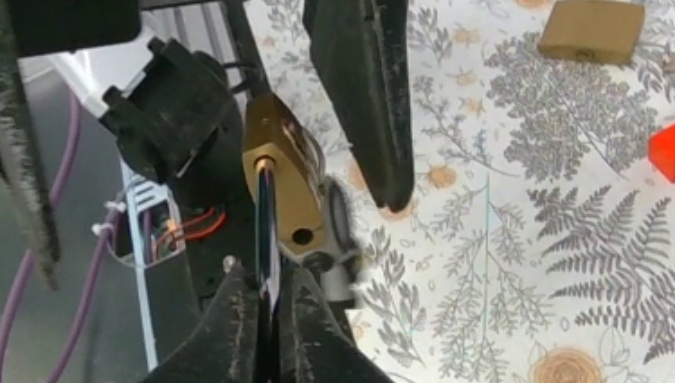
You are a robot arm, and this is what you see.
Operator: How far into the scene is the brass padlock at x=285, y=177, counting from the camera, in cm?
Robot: 17.5cm
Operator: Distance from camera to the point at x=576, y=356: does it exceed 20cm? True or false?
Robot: True
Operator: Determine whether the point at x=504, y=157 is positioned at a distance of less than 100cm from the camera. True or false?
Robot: True
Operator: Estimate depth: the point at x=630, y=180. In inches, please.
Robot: 21.1in
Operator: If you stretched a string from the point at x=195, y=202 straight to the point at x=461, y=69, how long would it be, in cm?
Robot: 23.9cm
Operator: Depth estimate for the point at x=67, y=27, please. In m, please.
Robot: 0.208m
